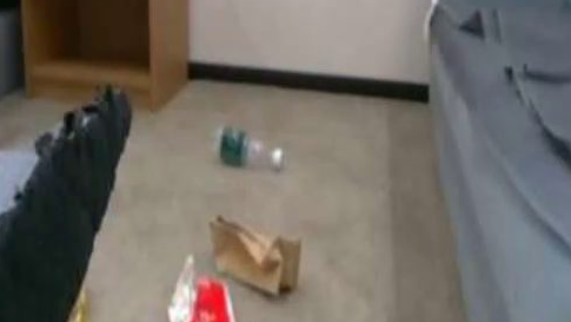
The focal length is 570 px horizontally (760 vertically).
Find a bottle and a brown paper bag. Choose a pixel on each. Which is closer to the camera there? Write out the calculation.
Bottle: pixel (237, 150), depth ≈ 140.0 cm
Brown paper bag: pixel (265, 262), depth ≈ 95.1 cm
Compare the depths: 95.1 < 140.0
Closer: brown paper bag
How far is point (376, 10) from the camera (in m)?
1.915
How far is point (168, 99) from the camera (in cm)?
180.5
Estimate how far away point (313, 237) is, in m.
1.151
